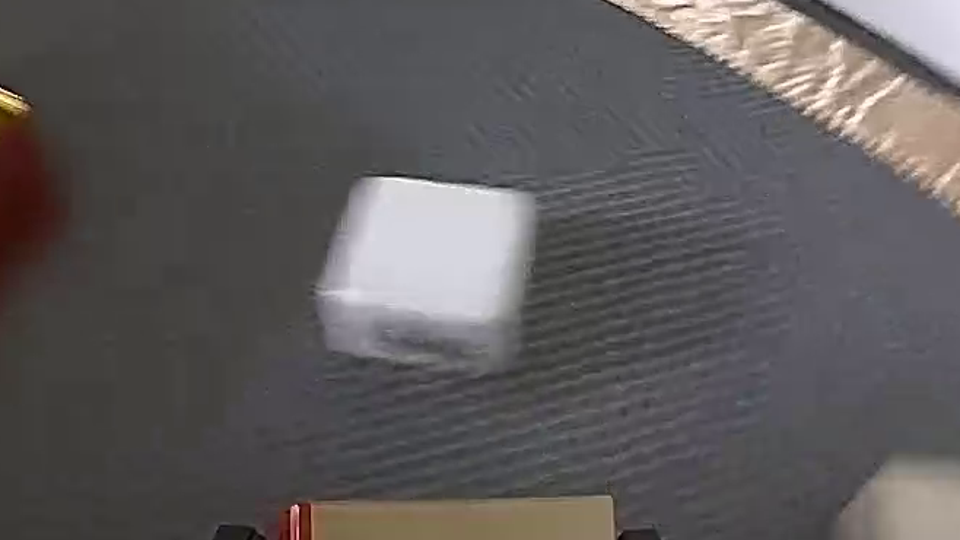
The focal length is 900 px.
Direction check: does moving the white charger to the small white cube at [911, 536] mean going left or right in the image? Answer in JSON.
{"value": "right"}

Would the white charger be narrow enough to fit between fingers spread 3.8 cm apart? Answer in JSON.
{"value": false}

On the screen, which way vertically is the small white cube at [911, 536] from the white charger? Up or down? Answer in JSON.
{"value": "down"}

